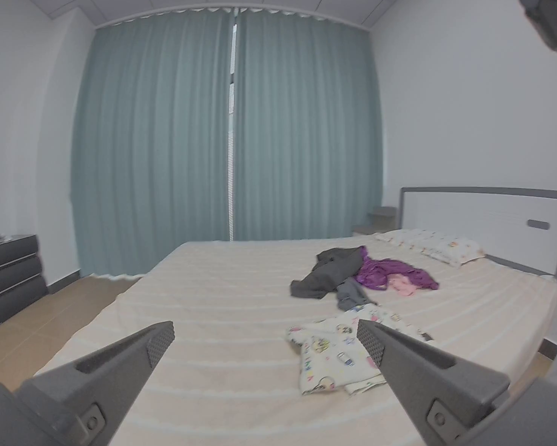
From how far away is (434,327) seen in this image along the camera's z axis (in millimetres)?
427

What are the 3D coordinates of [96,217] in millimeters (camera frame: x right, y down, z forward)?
(-1790, -62, 1471)

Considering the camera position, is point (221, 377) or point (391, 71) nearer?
point (221, 377)

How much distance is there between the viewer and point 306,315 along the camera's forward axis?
547mm

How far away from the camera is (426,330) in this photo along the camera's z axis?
0.421m

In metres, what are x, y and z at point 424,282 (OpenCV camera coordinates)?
(0.568, 0.224, 0.644)

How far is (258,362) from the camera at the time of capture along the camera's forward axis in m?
0.355

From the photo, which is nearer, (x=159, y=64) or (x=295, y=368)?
(x=295, y=368)

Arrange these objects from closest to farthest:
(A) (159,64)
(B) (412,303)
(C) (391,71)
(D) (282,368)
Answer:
(D) (282,368) < (B) (412,303) < (A) (159,64) < (C) (391,71)

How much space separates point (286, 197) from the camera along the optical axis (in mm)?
1832

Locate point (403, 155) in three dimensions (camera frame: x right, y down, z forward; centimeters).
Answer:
(124.8, -67.2, 172.7)

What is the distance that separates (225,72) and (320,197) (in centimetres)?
153.2

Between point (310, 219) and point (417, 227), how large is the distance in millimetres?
1002

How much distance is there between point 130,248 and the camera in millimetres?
1613

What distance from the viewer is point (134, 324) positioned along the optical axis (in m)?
0.428

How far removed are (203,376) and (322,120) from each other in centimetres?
207.6

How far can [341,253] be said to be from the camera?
807 millimetres

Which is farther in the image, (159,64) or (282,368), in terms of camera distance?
(159,64)

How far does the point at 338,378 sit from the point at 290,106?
1992 mm

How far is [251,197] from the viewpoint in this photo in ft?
5.778

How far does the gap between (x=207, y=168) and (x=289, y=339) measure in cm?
158.4

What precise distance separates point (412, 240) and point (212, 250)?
1.372 meters

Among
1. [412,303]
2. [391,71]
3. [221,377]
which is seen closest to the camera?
[221,377]
